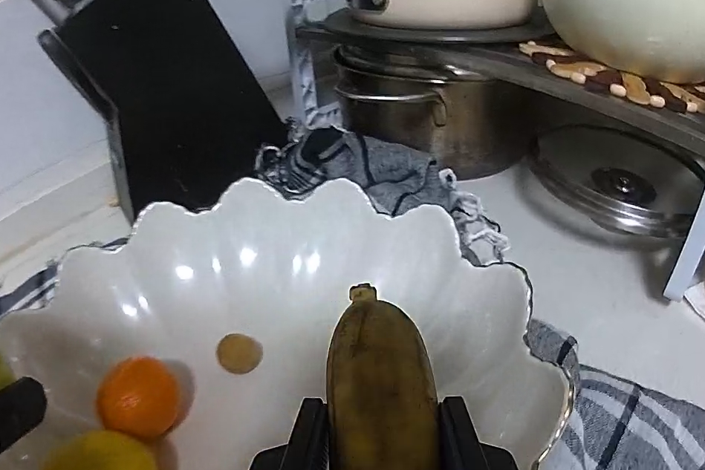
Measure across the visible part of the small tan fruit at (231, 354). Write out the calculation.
True span ≈ 2.6 cm
Edges: (215, 354), (262, 354)
Apparent span = 262 − 215 = 47 px
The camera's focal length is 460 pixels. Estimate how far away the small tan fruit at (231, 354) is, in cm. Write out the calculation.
Depth = focal length × true span / apparent span = 460 × 2.6 / 47 = 25.4 cm
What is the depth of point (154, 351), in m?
0.26
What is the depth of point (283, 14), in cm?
37.7
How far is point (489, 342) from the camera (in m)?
0.21
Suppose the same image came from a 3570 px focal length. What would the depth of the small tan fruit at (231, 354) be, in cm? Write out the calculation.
Depth = focal length × true span / apparent span = 3570 × 2.6 / 47 = 197.5 cm
